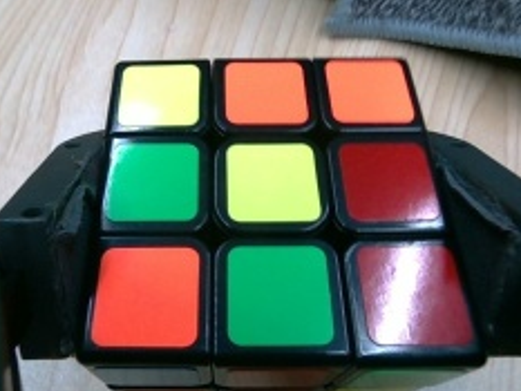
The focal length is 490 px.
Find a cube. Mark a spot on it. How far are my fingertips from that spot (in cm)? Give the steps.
Where the fingertips would meet: at (269, 187), depth ≈ 11.2 cm
Cube: at (271, 184), depth ≈ 8.7 cm
Ahead = object depth − fingertip depth = 8.7 − 11.2 = -2.5 cm
Right of the fingertips ≈ -0.2 cm
Down from the fingertips ≈ -0.1 cm
Distance = √(ahead² + right² + down²) = √((-2.5)² + (-0.2)² + (-0.1)²) = 2.5 cm
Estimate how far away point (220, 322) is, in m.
0.07
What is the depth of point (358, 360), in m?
0.07
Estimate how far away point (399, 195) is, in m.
0.09
